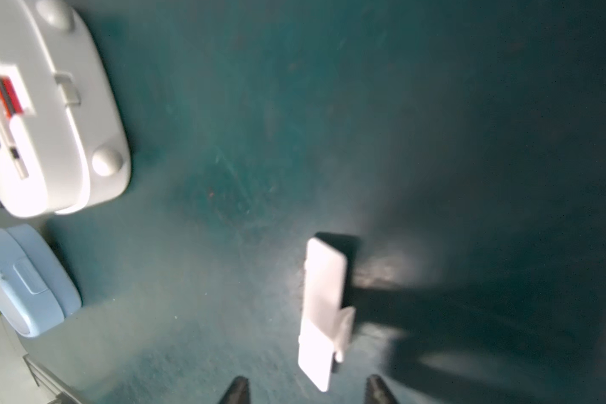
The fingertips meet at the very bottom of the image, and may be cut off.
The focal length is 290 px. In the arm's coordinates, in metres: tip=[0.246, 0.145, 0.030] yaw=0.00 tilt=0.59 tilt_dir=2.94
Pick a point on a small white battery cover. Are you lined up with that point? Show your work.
Small white battery cover: at (321, 308)
Spot straight below the gripper: (328, 357)
Gap right in the picture ≈ -0.003 m
Gap up in the picture ≈ 0.020 m
Picture right, in the arm's axes = (cos(yaw), sin(yaw)) = (cos(0.00), sin(0.00)) = (1.000, 0.000)
Picture up, in the arm's axes = (-sin(yaw), cos(yaw)) = (0.000, 1.000)
Move = gap right × picture right + gap up × picture up = -0.003 × (1.000, 0.000) + 0.020 × (0.000, 1.000) = (-0.003, 0.020) m
New position = tip + move = (0.246, 0.145) + (-0.003, 0.020) = (0.243, 0.165) m
Length of the move = √((-0.003)² + 0.020²) = 0.02022 m
Lined up (within 0.02 m)? 0.02022 ≥ 0.02, so no
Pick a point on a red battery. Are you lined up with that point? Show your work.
Red battery: at (7, 95)
Spot straight below the gripper: (328, 357)
Gap right in the picture ≈ -0.134 m
Gap up in the picture ≈ 0.090 m
Picture right, in the arm's axes = (cos(yaw), sin(yaw)) = (cos(0.00), sin(0.00)) = (1.000, 0.000)
Picture up, in the arm's axes = (-sin(yaw), cos(yaw)) = (0.000, 1.000)
Move = gap right × picture right + gap up × picture up = -0.134 × (1.000, 0.000) + 0.090 × (0.000, 1.000) = (-0.134, 0.090) m
New position = tip + move = (0.246, 0.145) + (-0.134, 0.090) = (0.112, 0.235) m
Length of the move = √((-0.134)² + 0.090²) = 0.161 m
Lined up (within 0.02 m)? 0.161 ≥ 0.02, so no
